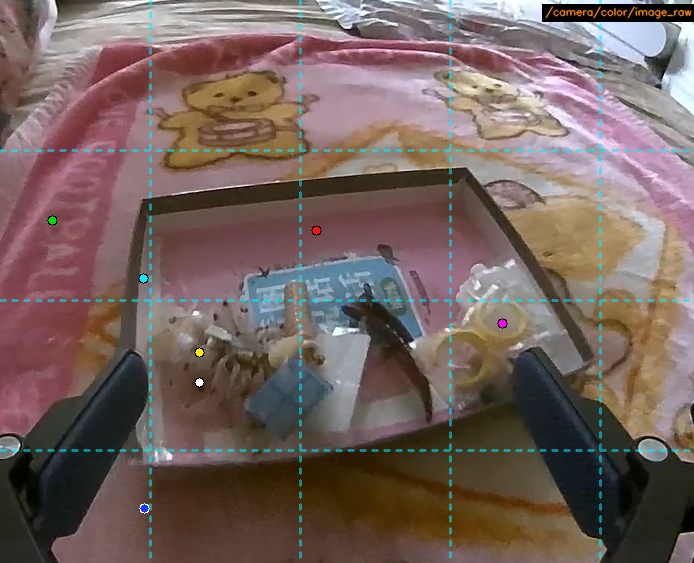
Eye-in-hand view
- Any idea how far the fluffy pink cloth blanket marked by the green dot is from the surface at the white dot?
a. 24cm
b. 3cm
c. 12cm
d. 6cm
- a
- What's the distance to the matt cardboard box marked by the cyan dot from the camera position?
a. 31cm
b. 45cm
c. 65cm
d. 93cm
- a
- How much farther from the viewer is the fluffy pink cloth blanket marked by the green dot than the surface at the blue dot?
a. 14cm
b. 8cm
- a
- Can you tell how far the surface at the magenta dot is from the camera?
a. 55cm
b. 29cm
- b
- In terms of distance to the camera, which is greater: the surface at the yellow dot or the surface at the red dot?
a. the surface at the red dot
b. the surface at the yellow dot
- a
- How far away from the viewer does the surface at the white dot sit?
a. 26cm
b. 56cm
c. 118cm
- a
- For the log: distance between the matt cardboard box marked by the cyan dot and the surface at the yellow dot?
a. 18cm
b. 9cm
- b
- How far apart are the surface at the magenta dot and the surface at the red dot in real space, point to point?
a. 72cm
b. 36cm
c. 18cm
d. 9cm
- c
